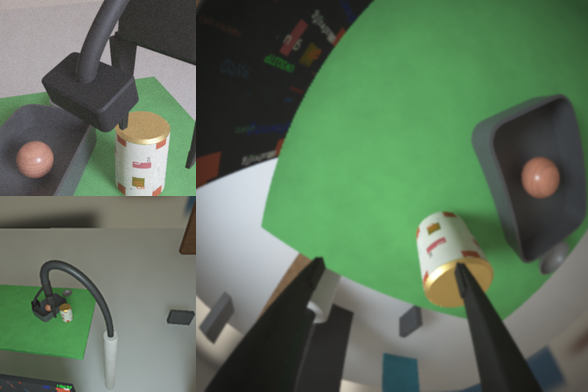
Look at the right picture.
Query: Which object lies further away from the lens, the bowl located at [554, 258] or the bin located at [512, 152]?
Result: The bowl.
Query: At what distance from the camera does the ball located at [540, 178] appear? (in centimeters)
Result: 17.8 cm.
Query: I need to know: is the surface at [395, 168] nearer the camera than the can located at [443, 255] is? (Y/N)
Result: N.
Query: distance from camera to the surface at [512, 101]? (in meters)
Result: 0.195 m.
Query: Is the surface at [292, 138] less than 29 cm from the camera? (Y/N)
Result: Y.
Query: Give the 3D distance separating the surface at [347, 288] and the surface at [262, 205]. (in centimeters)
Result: 89.8 cm.
